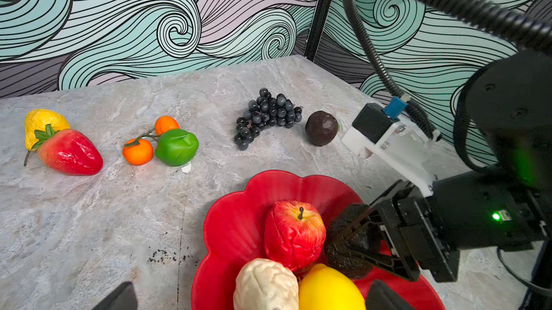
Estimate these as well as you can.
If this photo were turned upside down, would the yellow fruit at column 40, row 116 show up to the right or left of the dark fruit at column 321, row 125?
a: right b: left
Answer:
a
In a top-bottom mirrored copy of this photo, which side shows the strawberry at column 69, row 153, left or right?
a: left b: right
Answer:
a
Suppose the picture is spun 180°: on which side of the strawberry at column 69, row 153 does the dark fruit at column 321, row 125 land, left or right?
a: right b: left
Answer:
b
